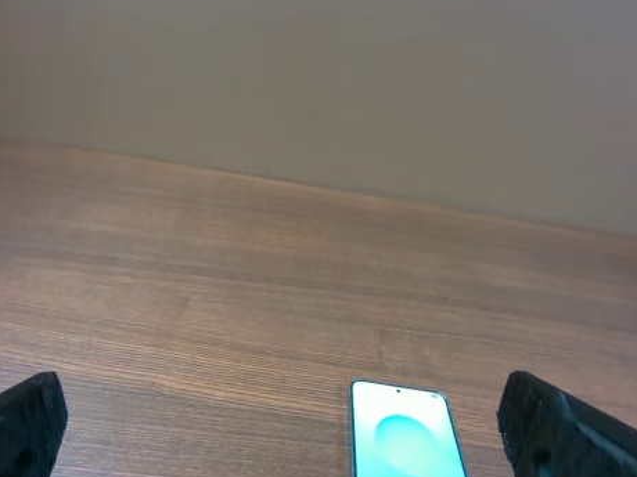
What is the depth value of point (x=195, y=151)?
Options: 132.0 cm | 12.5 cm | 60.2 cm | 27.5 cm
60.2 cm
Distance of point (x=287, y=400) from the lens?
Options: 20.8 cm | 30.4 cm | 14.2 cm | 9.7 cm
30.4 cm
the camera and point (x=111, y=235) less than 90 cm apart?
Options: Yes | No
Yes
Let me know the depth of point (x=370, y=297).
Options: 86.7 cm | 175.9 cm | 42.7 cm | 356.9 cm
42.7 cm
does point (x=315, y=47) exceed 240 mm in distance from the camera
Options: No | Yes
Yes
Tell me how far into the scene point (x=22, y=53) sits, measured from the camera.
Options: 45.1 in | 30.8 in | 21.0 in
21.0 in
